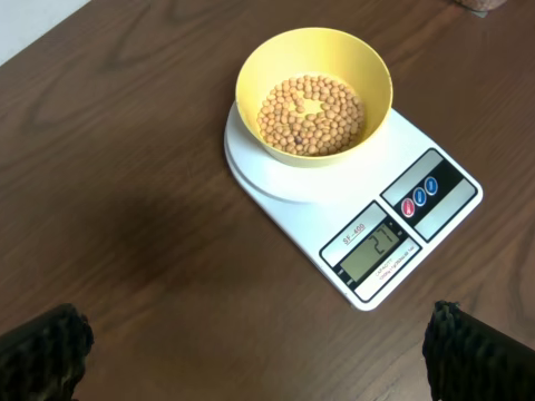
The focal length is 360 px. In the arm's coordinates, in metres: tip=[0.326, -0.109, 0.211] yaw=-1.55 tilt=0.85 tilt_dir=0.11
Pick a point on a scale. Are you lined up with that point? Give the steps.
Scale: at (367, 211)
Going straight down, the gripper lands at: (284, 341)
Offset right in the picture: about 0.072 m
Offset up in the picture: about 0.103 m
Picture right, in the arm's axes = (cos(yaw), sin(yaw)) = (cos(-1.55), sin(-1.55)) = (0.021, -1.000)
Picture up, in the arm's axes = (-sin(yaw), cos(yaw)) = (1.000, 0.021)
Move = offset right * picture right + offset up * picture up = 0.072 * (0.021, -1.000) + 0.103 * (1.000, 0.021) = (0.105, -0.070) m
Goal = tip + move = (0.326, -0.109) + (0.105, -0.070) = (0.431, -0.179) m
Length of the move = sqrt(0.105^2 + (-0.070)^2) = 0.126 m
Lined up (within 0.02 m)? 0.126 >= 0.02, so no
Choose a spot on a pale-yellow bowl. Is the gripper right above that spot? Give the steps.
Pale-yellow bowl: at (308, 50)
Going straight down, the gripper lands at: (284, 341)
Offset right in the picture: about 0.028 m
Offset up in the picture: about 0.230 m
Picture right, in the arm's axes = (cos(yaw), sin(yaw)) = (cos(-1.55), sin(-1.55)) = (0.021, -1.000)
Picture up, in the arm's axes = (-sin(yaw), cos(yaw)) = (1.000, 0.021)
Move = offset right * picture right + offset up * picture up = 0.028 * (0.021, -1.000) + 0.230 * (1.000, 0.021) = (0.231, -0.023) m
Goal = tip + move = (0.326, -0.109) + (0.231, -0.023) = (0.557, -0.132) m
Length of the move = sqrt(0.231^2 + (-0.023)^2) = 0.232 m
Lined up (within 0.02 m)? 0.232 >= 0.02, so no
